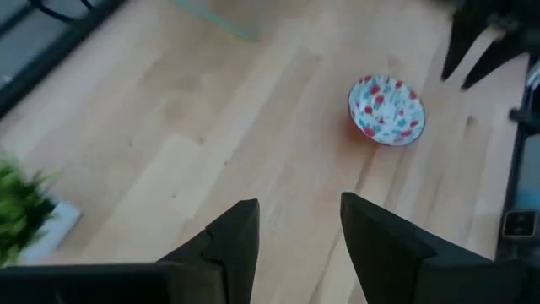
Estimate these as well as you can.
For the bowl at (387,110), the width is 11.3 cm.
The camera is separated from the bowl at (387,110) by 43.6 cm.
